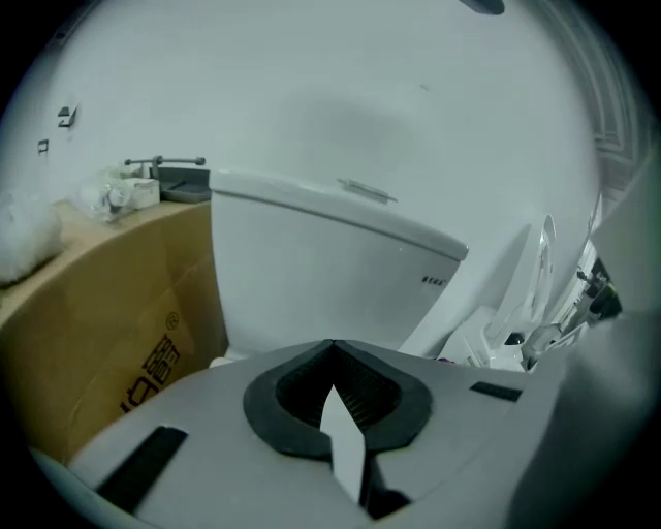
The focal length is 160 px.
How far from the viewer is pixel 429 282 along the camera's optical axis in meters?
0.209

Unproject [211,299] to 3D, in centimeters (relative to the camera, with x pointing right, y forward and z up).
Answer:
(-31.7, 34.6, -9.4)

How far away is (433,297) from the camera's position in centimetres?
22.4

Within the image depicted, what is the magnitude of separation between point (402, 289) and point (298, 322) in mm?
164

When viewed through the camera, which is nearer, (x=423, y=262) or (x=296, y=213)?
(x=296, y=213)

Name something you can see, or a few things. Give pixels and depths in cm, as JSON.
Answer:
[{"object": "tank", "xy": [310, 269], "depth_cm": 19.0}]

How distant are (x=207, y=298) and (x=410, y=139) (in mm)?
628

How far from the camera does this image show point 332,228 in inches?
6.56

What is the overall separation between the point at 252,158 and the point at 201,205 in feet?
0.508

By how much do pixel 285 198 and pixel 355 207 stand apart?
0.072m

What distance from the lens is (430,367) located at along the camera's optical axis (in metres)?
0.063

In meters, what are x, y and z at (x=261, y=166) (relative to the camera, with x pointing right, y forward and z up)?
(-0.160, 0.307, 0.222)

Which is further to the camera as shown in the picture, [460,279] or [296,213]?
[460,279]

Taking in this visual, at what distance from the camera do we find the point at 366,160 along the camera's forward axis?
31.3 cm

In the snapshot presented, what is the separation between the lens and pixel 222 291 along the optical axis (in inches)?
8.18

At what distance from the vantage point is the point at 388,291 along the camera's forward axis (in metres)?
0.212

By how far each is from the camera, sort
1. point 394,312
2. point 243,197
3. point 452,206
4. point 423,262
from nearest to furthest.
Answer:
point 243,197
point 423,262
point 394,312
point 452,206

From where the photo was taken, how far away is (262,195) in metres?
0.144
